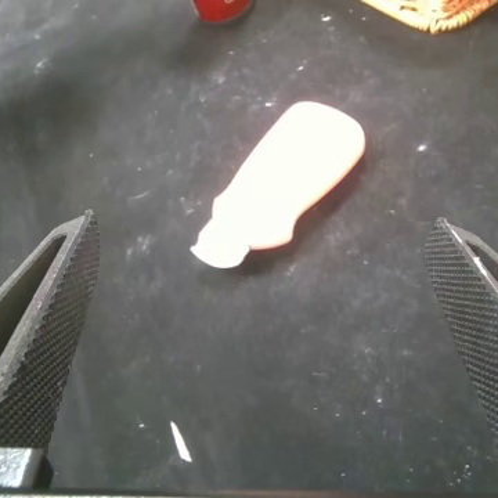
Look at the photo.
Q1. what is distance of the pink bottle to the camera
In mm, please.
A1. 258 millimetres

